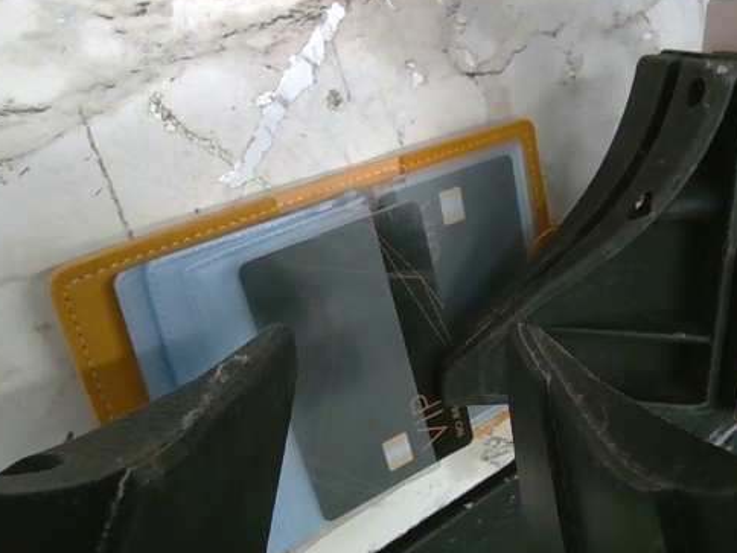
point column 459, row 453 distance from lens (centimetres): 24.0
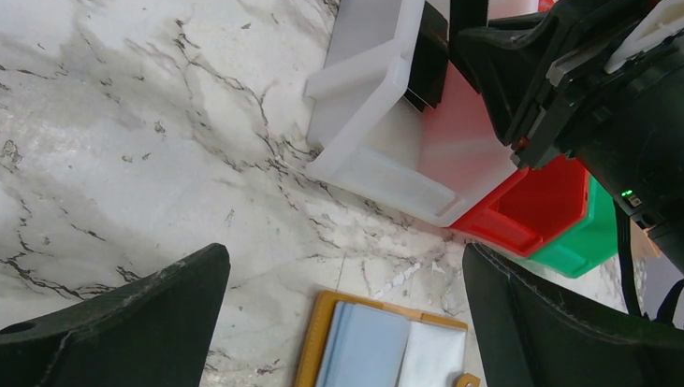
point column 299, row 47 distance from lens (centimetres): 24.6
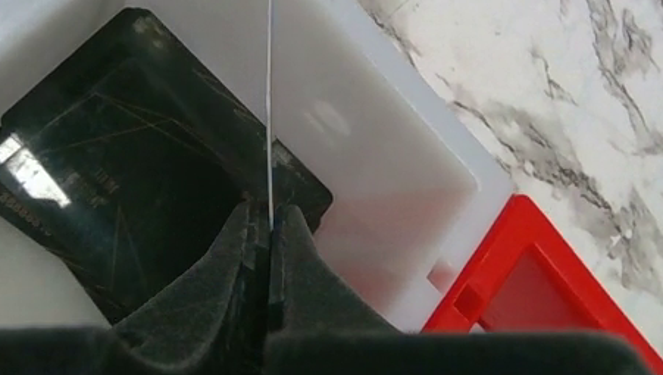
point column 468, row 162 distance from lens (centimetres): 16.8
